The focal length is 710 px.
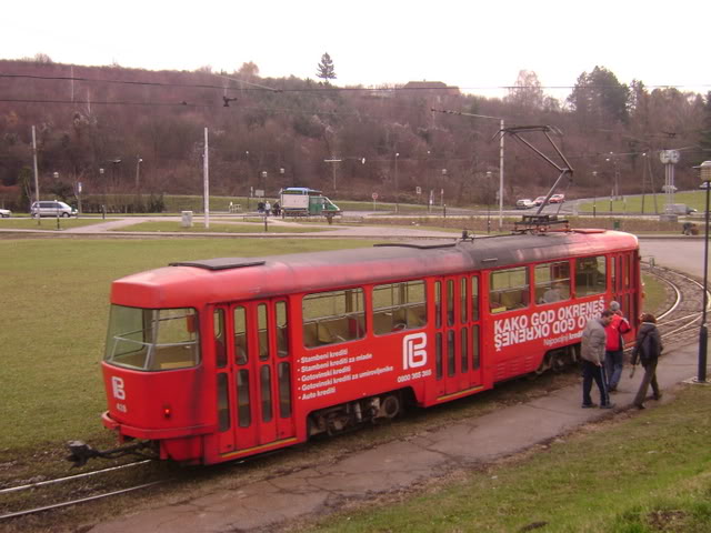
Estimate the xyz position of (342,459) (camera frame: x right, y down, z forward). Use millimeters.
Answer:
(-178, 2692, 9883)

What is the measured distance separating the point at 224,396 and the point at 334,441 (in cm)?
225

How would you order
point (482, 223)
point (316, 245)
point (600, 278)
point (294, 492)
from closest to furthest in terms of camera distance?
point (294, 492) → point (600, 278) → point (316, 245) → point (482, 223)

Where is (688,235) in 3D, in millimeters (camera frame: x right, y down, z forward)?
(24144, -2217, 51344)

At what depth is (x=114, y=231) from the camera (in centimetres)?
4869

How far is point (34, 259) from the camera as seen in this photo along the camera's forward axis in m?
33.9

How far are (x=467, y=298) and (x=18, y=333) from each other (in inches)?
486

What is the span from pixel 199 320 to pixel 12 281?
21415mm

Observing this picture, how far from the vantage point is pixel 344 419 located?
10.7 metres

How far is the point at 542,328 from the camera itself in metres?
14.1

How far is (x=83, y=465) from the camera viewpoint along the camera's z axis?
9.37 m

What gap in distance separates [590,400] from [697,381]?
9.57 ft

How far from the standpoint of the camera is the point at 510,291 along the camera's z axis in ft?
44.2

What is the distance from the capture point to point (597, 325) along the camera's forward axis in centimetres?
1234

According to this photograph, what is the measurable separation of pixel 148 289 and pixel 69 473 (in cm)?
284

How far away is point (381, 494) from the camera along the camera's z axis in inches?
340

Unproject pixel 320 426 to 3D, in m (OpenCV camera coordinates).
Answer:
(-0.51, 2.35, 10.35)

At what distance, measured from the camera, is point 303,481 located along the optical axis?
9070mm

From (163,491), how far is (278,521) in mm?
1782

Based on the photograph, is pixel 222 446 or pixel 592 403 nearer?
pixel 222 446

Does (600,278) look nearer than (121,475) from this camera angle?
No

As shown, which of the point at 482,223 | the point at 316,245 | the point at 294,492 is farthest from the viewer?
the point at 482,223

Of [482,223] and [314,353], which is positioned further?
[482,223]
